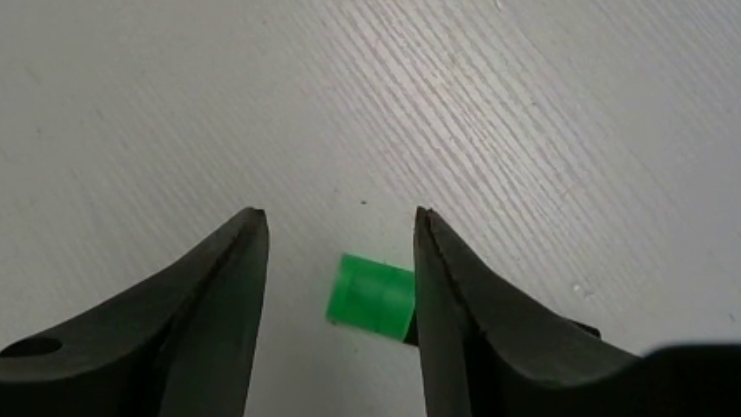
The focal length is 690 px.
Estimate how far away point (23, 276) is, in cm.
27.9
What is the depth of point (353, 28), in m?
0.285
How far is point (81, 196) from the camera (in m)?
0.282
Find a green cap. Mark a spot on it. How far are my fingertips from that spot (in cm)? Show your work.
Where the fingertips would meet: pixel (339, 226), depth ~ 14.9 cm
Green cap: pixel (372, 292), depth ~ 26.0 cm
Forward = object depth - fingertip depth = 26.0 - 14.9 = 11.1 cm
Right of the fingertips ~ 0.8 cm
Down from the fingertips ~ 3.7 cm
Straight-line distance = sqrt(forward**2 + right**2 + down**2) = sqrt(11.1**2 + 0.8**2 + 3.7**2) = 11.7 cm
